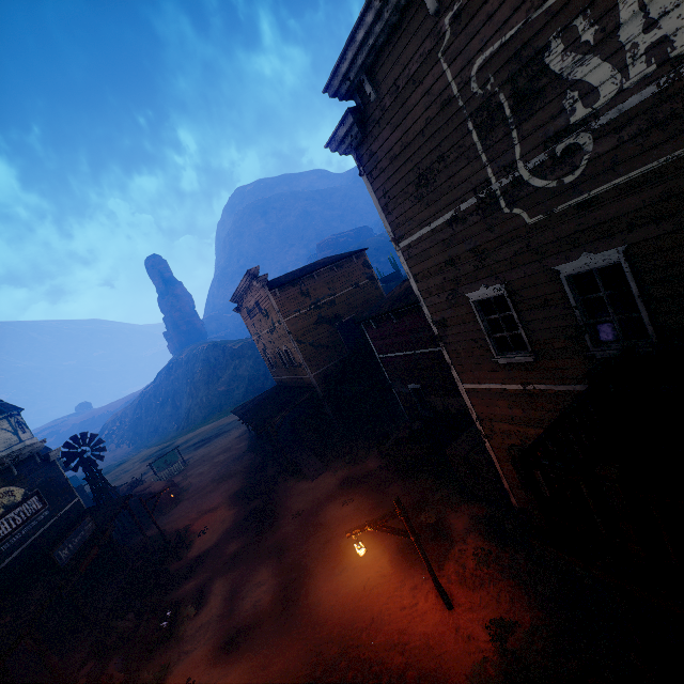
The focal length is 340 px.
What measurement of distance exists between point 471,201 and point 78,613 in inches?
879

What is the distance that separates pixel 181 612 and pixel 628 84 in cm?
1975

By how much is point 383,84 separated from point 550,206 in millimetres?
4193

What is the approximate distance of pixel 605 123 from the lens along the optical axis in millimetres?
4453

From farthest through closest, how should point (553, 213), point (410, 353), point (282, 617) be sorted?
point (410, 353) → point (282, 617) → point (553, 213)

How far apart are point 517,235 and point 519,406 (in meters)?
3.90

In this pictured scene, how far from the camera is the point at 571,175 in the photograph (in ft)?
16.5

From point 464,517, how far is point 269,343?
19.1 meters

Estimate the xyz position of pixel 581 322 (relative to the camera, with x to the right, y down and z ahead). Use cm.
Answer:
(406, -33, 579)

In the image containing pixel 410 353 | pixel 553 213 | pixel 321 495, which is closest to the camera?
pixel 553 213

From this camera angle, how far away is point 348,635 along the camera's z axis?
959 cm

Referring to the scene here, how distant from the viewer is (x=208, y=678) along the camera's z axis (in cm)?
1039

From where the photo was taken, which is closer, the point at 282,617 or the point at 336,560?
the point at 282,617

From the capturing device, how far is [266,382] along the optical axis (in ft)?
204

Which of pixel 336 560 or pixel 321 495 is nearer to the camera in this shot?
pixel 336 560

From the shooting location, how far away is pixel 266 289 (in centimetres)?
2173

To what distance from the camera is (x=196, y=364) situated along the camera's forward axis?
75.5 meters

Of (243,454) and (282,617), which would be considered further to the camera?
(243,454)

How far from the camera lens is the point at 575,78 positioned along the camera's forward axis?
14.7 ft

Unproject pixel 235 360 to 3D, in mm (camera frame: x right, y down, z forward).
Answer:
(-20444, 3596, 65750)

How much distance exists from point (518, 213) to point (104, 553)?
79.5ft

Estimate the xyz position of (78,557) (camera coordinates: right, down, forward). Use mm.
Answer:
(-11007, 8998, 14289)

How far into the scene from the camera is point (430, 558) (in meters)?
10.8
